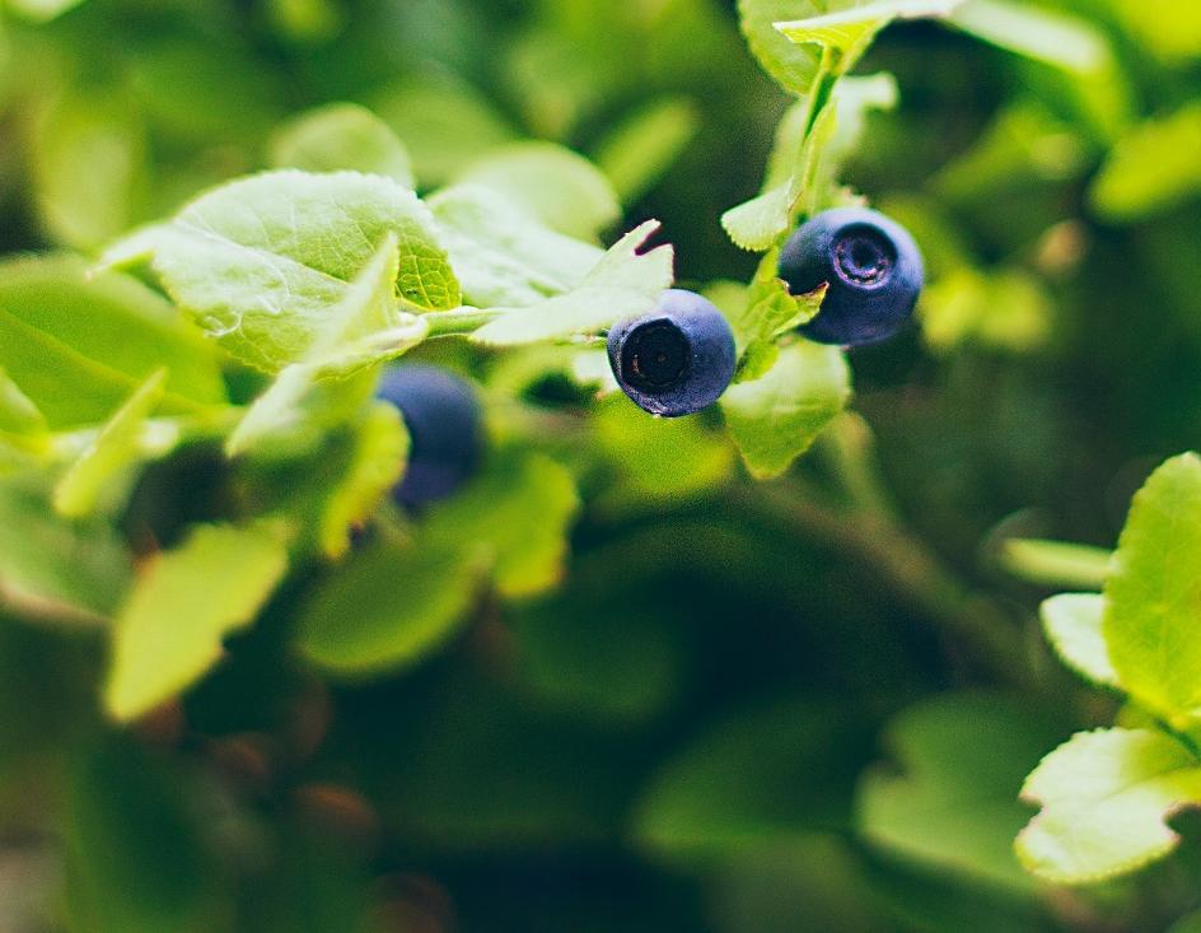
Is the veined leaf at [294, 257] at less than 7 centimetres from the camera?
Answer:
No.
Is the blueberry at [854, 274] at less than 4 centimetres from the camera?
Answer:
No.
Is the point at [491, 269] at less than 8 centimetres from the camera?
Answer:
No.
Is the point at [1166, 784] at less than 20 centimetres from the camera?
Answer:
Yes.
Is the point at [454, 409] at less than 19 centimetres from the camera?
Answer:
Yes.
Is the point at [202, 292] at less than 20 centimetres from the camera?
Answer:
Yes.
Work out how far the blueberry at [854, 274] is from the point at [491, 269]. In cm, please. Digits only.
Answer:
2
